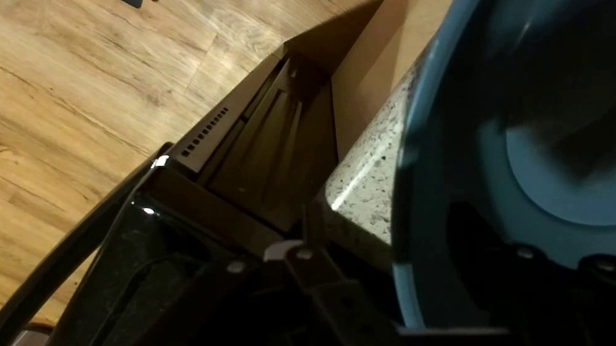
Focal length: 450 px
### What is the depth value of the spot at [295, 28]? A rough figure will do. Spell it out.
one hundred six centimetres

### The spot at [164, 158] — depth? A rough figure will do. Spell it out.
twenty-seven centimetres

### Could you check which is nearer to the camera, the spot at [33, 70] or the spot at [67, 256]?
the spot at [67, 256]

### What's the depth to the spot at [124, 96]? A rough figure will do. Spell it out.
one hundred thirteen centimetres

### The spot at [449, 334] and the spot at [67, 256]: distance? A rough figure will do. Spell it out.
thirty-one centimetres

